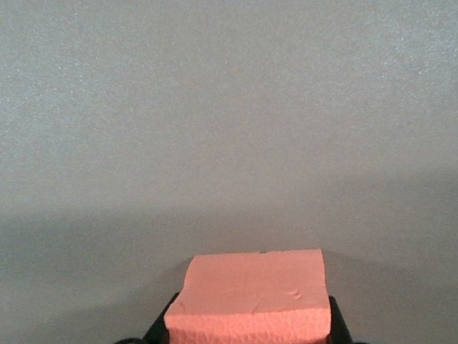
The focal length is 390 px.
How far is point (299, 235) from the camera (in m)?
0.181
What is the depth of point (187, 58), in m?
0.173
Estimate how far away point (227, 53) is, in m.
0.173
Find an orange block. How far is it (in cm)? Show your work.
Location: (248, 321)
Edge pixels: (169, 333), (328, 333)
Apparent size = 328 - 169 = 159 px
Physical size: about 5.1 cm
Distance = focal length * physical size / apparent size = 390 * 5.1 / 159 = 12.5 cm
